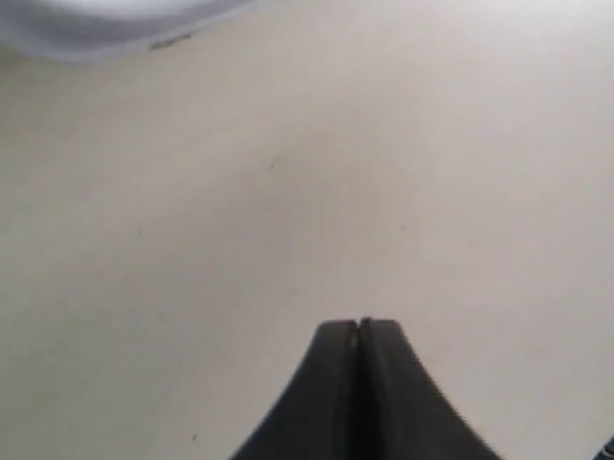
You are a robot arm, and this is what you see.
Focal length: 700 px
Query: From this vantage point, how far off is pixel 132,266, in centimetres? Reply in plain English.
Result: Looking through the camera, pixel 132,266 is about 17.2 centimetres away.
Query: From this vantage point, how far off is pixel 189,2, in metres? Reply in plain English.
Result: Seen from the camera, pixel 189,2 lies at a depth of 0.106 metres.
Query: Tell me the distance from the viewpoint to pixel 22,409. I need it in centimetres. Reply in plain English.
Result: Pixel 22,409 lies at roughly 16.3 centimetres from the camera.
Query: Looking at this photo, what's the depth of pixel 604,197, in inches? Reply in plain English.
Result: Along the camera's viewing axis, pixel 604,197 is 9.7 inches out.
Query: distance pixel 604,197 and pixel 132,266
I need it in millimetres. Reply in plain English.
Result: The 3D distance between pixel 604,197 and pixel 132,266 comes to 168 millimetres.
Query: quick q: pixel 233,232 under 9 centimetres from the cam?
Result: No
